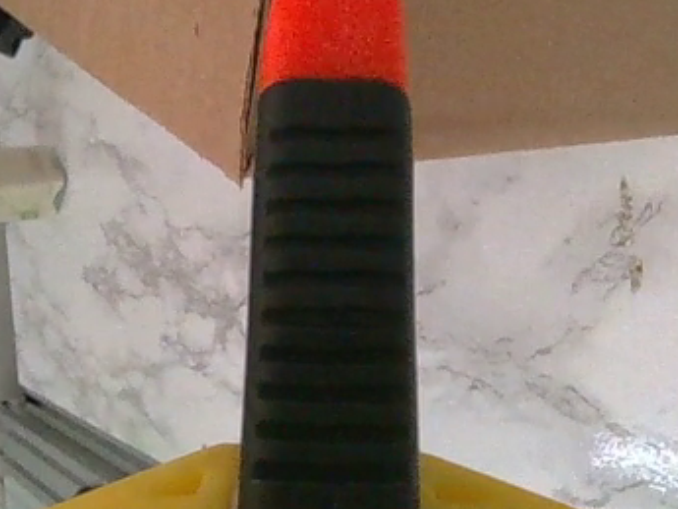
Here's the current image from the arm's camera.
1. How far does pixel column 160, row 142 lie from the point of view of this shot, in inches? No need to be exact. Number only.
18
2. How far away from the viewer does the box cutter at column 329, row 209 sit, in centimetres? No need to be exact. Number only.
7
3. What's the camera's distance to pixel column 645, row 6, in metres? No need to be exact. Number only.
0.17
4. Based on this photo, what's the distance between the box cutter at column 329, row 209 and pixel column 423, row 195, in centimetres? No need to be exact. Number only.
24
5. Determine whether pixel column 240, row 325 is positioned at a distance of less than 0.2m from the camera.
No.
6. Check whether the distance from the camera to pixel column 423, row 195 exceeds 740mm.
No.
